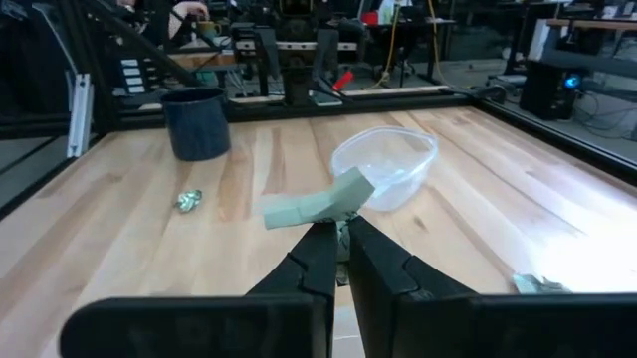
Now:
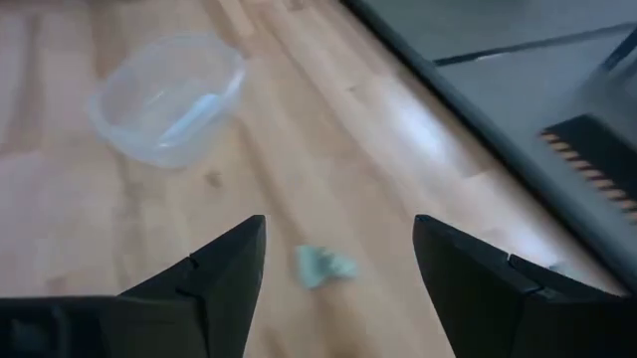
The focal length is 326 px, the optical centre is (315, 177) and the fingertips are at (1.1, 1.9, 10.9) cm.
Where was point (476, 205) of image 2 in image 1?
out of view
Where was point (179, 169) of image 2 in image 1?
[389, 213]
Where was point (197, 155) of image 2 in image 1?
[401, 206]
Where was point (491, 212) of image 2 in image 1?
out of view
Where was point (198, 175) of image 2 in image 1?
[405, 219]
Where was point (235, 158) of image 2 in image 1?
[432, 212]
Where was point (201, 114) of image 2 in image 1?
[402, 175]
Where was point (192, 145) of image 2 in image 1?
[396, 199]
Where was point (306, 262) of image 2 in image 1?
[525, 287]
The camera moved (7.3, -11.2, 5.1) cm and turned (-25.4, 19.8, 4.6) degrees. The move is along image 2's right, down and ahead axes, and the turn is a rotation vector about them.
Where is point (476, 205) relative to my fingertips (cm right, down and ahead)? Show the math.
Same point in image 1: out of view, so can't triangulate
Estimated depth ~ 30.6 cm
Right of the camera = (x - centre x) * depth / focal length = (476 - 315) * 30.6 / 326 = 15.1 cm
Down from the camera = (y - centre y) * depth / focal length = (205 - 177) * 30.6 / 326 = 2.6 cm
Offset = (right, down, depth) - fingertips = (15.1, 2.6, 30.6) - (1.1, 1.9, 10.9) = (14.0, 0.7, 19.7) cm
Is that point where the fingertips would close? no
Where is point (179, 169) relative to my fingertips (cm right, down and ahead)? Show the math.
Same point in image 1: (389, 213)
Lens distortion: small
Corrected for the turn = (389, 213) rotated by (25.4, -19.8, -4.6) degrees = (271, 62)
Disparity in y = 62 - 169 = -107 px
Pixels from centre = 62 - 177 = -115 px
Depth = (focal length * move down - pixels from centre * move ahead) / disparity = (326 * (-11.2) - (-115) * 5.1) / (-107) = (-3651.2 - (-586.5)) / (-107) = -3064.7 / (-107) = 28.6 cm
Right of the camera = (x - centre x) * depth / focal length = (179 - 315) * 28.6 / 326 = -11.9 cm
Down from the camera = (y - centre y) * depth / focal length = (169 - 177) * 28.6 / 326 = -0.7 cm
Offset = (right, down, depth) - fingertips = (-11.9, -0.7, 28.6) - (1.1, 1.9, 10.9) = (-13.0, -2.6, 17.7) cm
Is that point where the fingertips would close? no
